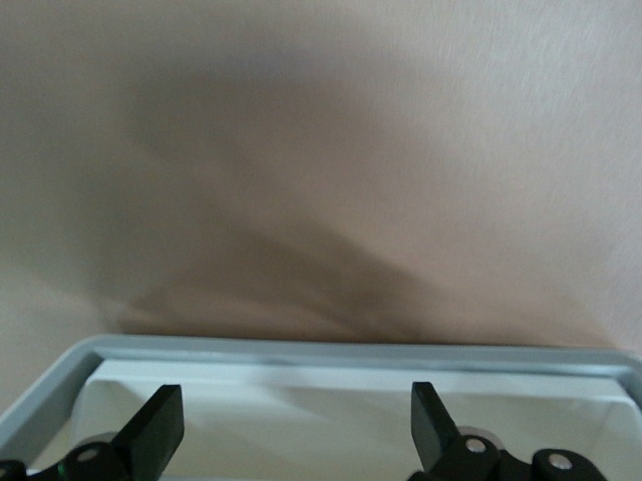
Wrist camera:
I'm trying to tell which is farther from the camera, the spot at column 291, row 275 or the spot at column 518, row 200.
spot at column 291, row 275
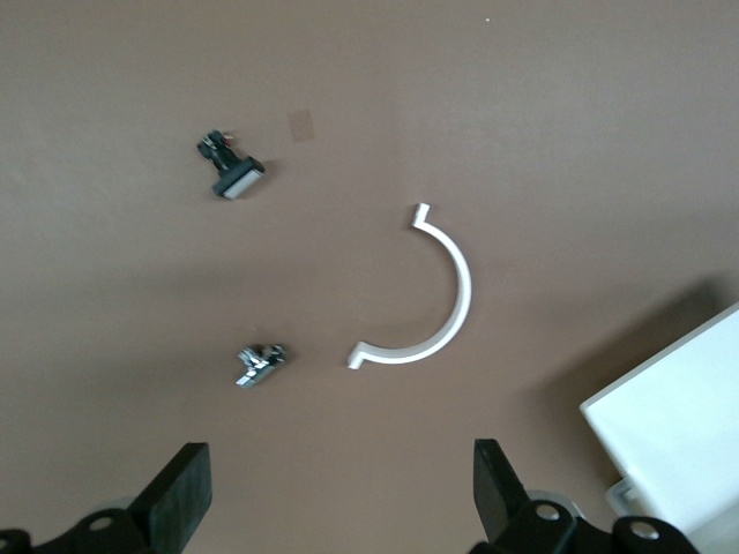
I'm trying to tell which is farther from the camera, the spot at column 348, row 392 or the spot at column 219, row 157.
spot at column 348, row 392
